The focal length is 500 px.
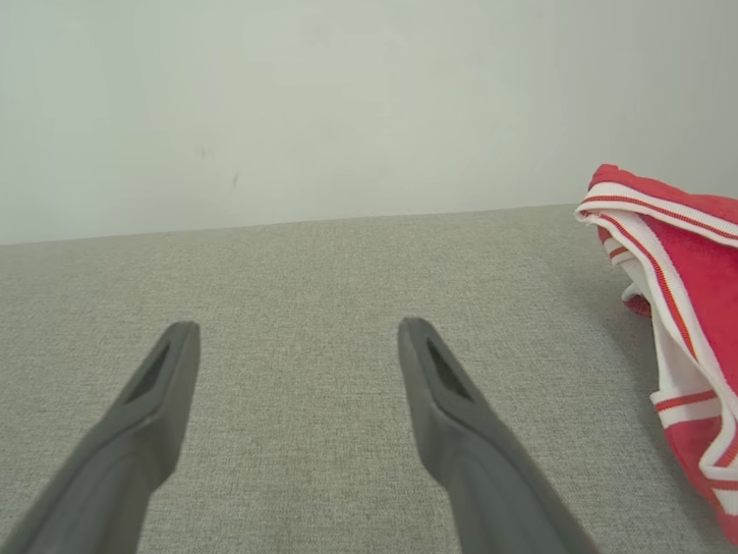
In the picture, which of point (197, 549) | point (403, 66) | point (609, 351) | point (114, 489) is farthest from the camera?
point (403, 66)

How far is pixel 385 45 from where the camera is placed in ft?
1.811

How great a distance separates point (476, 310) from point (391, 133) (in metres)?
0.343

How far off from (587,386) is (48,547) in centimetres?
24.4

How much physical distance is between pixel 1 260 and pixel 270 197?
30.2 cm

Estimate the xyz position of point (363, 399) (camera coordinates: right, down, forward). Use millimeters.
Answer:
(-3, 60, 241)

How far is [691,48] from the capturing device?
1.852ft

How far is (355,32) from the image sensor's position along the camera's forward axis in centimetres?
54.5

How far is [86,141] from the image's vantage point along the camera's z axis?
580 mm

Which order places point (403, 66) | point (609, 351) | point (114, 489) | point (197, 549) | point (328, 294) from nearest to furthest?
point (114, 489), point (197, 549), point (609, 351), point (328, 294), point (403, 66)

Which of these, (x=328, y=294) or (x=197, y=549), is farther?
(x=328, y=294)

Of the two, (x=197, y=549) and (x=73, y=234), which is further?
(x=73, y=234)

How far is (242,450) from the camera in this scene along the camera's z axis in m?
0.216

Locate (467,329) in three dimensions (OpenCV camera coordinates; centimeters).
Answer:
(5.5, 3.0, 28.9)

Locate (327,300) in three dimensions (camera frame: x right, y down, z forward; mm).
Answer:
(-27, 15, 320)

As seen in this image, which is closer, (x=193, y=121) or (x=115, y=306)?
(x=115, y=306)

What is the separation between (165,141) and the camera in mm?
585

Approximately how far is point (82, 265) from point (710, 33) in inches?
25.67

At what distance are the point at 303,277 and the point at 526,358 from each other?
6.23 inches

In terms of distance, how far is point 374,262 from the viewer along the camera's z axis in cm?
36.8

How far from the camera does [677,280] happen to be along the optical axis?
23.8 centimetres

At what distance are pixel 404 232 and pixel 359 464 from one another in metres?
0.245

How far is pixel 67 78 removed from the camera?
0.549 metres
